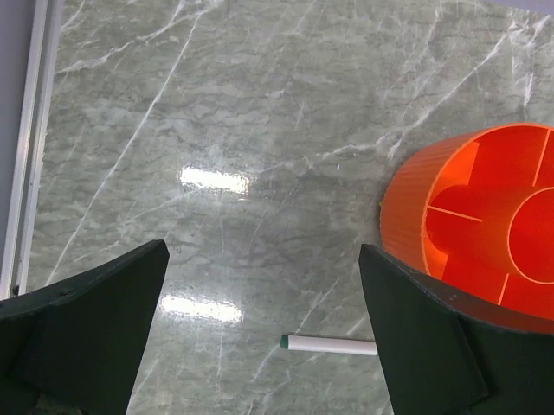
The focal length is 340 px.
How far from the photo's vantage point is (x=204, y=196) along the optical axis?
318 millimetres

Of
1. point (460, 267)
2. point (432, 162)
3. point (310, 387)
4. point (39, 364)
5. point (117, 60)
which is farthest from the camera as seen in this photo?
point (310, 387)

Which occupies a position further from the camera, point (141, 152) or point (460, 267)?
point (141, 152)

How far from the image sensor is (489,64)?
0.322m

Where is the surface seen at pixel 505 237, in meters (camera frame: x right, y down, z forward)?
(0.142, 0.017, 0.207)

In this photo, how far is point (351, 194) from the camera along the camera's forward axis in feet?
1.062

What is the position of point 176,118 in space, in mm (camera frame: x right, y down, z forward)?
(-92, -84, 312)

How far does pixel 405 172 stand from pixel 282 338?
19.0 centimetres

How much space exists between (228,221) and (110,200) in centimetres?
11.2

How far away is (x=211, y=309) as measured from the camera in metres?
0.324

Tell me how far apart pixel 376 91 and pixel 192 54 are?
6.89 inches

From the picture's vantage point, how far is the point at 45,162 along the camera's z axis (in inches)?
12.20

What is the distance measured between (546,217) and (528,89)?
0.515 feet

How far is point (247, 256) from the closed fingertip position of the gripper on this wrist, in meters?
0.177

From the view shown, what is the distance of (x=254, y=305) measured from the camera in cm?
32.6

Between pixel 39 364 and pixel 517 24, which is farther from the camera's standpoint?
pixel 517 24

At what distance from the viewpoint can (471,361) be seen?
0.063m

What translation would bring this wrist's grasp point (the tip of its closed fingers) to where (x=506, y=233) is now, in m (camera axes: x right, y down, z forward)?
(0.148, -0.003, 0.057)

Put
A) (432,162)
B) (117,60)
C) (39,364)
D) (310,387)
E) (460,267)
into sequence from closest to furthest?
1. (39,364)
2. (432,162)
3. (460,267)
4. (117,60)
5. (310,387)

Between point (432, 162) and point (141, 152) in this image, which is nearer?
point (432, 162)

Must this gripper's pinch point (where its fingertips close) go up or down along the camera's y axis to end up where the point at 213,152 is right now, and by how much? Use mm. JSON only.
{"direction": "up", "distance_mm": 71}

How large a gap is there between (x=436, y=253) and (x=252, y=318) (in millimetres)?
181

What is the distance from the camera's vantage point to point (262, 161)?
318 mm

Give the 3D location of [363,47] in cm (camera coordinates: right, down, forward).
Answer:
(8.3, -15.3, 31.6)

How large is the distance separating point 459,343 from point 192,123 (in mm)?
291

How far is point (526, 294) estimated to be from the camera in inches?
9.85

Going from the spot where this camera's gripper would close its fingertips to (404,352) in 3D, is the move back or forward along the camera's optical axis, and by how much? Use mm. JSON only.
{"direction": "back", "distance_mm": 53}
